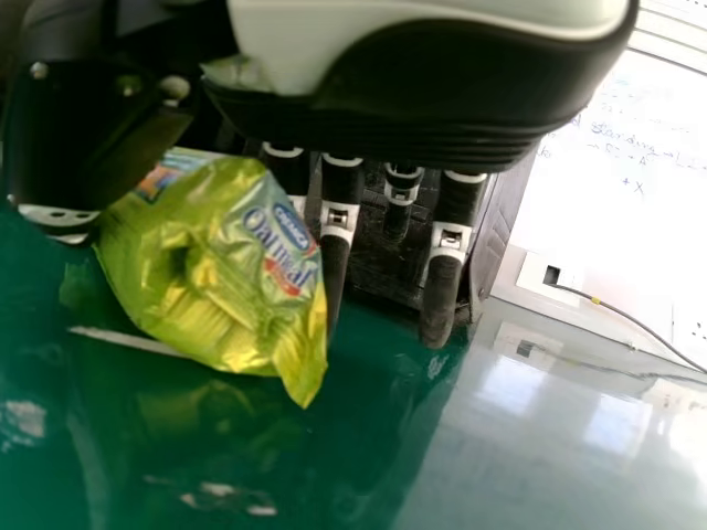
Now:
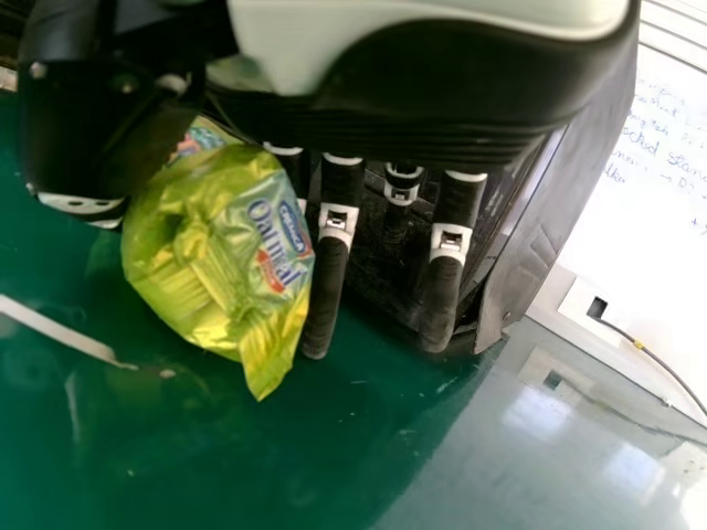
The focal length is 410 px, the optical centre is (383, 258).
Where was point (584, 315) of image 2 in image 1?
[541, 284]
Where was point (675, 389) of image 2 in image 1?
[637, 332]
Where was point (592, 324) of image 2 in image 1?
[550, 290]
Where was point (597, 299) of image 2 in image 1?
[549, 268]
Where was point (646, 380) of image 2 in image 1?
[610, 331]
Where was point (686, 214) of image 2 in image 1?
[617, 176]
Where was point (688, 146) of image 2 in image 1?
[608, 113]
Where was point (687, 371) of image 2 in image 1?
[646, 315]
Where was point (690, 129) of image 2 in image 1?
[608, 98]
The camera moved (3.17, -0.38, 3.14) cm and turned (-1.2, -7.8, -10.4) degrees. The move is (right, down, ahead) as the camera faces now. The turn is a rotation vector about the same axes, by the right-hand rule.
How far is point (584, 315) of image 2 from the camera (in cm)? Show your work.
In image 1: (541, 284)
Lens distortion: too large to triangulate
Estimated depth ≈ 62.5 cm
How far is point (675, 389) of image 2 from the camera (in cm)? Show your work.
In image 1: (637, 332)
Lens distortion: too large to triangulate
Estimated depth ≈ 53.8 cm
